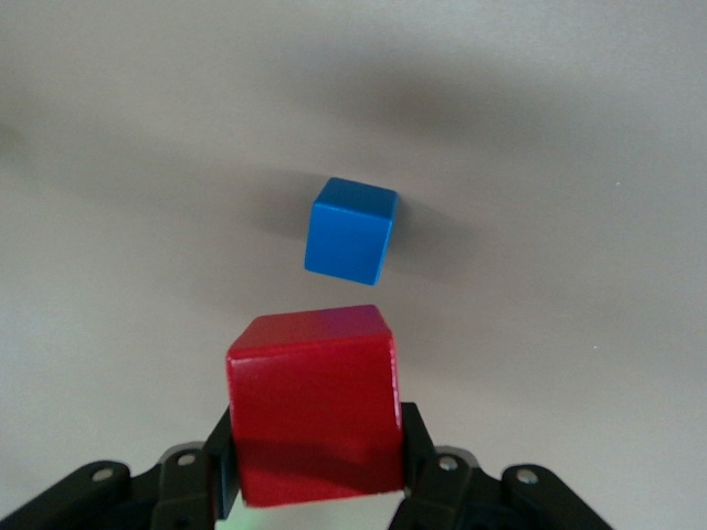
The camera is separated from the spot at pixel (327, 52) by 257 millimeters.
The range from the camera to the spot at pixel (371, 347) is 129 millimeters.
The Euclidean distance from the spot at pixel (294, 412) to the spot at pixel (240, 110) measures 220 millimeters.
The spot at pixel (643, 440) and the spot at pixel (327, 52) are 404 millimeters apart.
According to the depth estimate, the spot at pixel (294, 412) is 129 millimeters from the camera.
